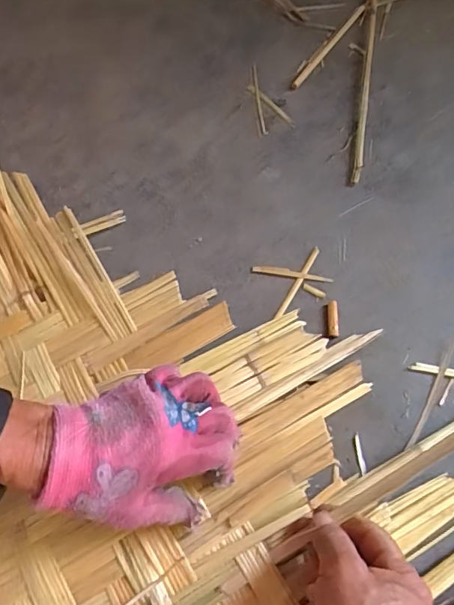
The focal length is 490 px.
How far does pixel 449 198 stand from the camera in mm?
496

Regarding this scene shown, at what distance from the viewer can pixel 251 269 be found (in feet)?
1.481

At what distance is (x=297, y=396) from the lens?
0.394 m

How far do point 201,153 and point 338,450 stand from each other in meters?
0.320

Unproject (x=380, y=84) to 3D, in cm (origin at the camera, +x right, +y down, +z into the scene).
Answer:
(17.8, -25.2, 55.6)

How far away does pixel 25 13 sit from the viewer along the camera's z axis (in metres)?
0.659

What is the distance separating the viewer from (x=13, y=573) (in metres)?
0.334

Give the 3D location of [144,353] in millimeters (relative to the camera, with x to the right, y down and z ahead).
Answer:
(-65, 40, 383)

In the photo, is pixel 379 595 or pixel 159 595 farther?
pixel 159 595

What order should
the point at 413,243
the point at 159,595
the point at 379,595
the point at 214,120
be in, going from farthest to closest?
the point at 214,120
the point at 413,243
the point at 159,595
the point at 379,595

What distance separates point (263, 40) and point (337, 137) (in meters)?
0.167

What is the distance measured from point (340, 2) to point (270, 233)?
13.95 inches

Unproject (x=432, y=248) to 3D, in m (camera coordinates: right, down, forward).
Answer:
(0.199, -0.053, 0.470)

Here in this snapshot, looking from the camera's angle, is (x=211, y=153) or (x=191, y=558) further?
(x=211, y=153)

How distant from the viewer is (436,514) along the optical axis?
37.0cm

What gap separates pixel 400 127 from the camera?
0.535 metres

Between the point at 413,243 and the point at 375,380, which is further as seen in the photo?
the point at 413,243

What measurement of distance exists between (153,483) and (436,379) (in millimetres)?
254

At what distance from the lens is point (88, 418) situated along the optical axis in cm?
30.7

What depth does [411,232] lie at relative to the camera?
0.476 meters

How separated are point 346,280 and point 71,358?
251mm

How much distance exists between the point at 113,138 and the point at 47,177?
81 millimetres

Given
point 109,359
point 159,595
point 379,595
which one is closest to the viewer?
point 379,595
